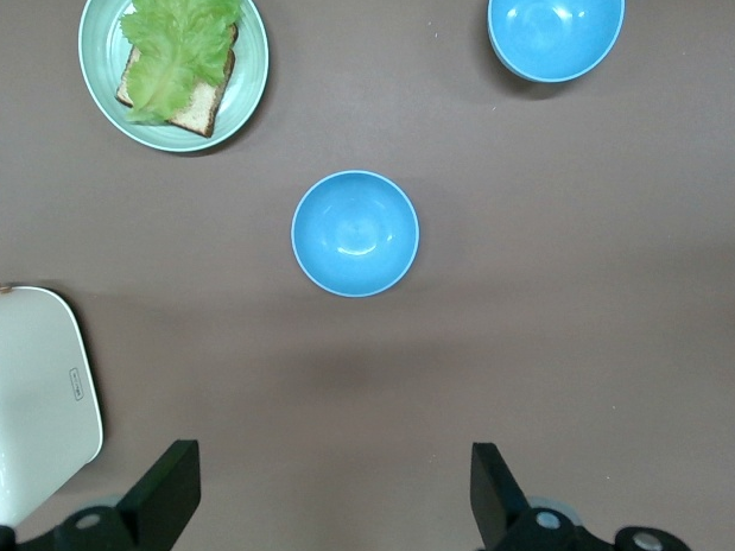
Any idea how far the spot at (625, 467) is from the spot at (488, 330)? In inches, please. Just the number.
Answer: 10.3
Checking: how far is the spot at (488, 330) from my camera right now? In inches, please. Just the number.
Answer: 22.0
Find out if the spot at (549, 183) is farther than 40 in from the camera
Answer: no
Is the spot at (498, 86) less than 40 in from the camera?
Answer: yes
Based on this photo, what's the distance between the spot at (549, 183) and the spot at (609, 63)? In inches, please. Just the number.
Answer: 5.6
Which sits further from the lens, the spot at (609, 63) or the spot at (625, 467)?
Answer: spot at (625, 467)
Quick check: how far is the spot at (588, 176) from the spot at (152, 344)? In inches, please. Just the number.
Answer: 21.9
